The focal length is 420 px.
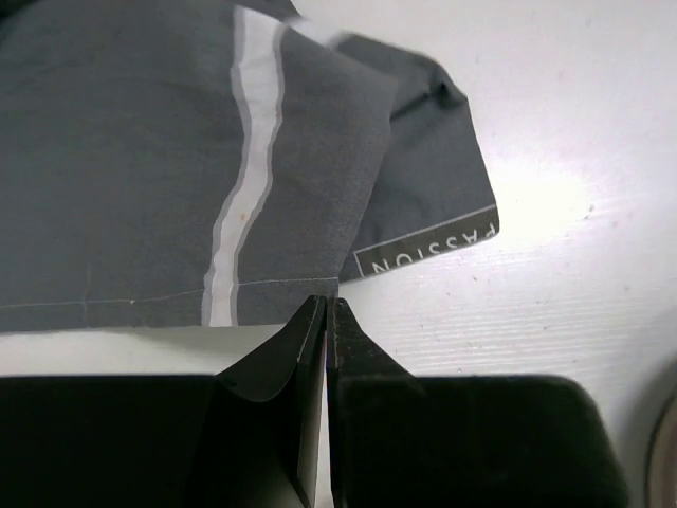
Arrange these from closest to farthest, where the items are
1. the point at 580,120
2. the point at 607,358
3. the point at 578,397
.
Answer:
the point at 578,397
the point at 607,358
the point at 580,120

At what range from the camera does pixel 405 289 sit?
0.920 ft

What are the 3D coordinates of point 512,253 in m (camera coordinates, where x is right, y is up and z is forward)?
(0.114, 0.004, 0.275)

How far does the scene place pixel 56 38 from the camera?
1.074 ft

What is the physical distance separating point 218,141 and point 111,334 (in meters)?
0.162

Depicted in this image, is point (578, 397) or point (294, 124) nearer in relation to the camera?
point (578, 397)

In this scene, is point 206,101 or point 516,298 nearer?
point 516,298

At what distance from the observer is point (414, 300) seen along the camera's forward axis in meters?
0.279

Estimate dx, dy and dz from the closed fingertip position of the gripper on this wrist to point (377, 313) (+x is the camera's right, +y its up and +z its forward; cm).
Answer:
(3.0, -2.0, 13.2)

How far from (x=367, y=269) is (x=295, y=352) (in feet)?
0.621

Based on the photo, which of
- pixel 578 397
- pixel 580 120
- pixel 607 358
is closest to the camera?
pixel 578 397

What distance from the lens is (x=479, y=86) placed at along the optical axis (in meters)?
0.292

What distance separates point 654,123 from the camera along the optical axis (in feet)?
0.900

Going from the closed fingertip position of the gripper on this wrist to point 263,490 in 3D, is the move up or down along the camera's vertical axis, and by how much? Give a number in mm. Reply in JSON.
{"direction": "down", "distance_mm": 17}

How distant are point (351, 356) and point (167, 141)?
0.891ft

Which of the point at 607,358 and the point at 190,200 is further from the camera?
the point at 190,200

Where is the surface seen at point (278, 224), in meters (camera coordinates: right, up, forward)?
(-0.042, 0.023, 0.275)

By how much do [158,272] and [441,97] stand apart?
235 mm

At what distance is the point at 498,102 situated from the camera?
0.949 feet

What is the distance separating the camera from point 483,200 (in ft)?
0.913

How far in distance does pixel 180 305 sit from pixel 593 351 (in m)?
0.275

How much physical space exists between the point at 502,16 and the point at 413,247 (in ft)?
0.602

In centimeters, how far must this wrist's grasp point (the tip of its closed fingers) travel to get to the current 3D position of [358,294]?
13.6

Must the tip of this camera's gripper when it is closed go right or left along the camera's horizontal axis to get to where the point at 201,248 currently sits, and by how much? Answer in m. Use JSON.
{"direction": "left", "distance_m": 0.092}

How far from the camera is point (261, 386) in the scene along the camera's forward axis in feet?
0.232

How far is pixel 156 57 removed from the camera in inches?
12.01

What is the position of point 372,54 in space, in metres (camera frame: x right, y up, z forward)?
(0.023, 0.148, 0.297)
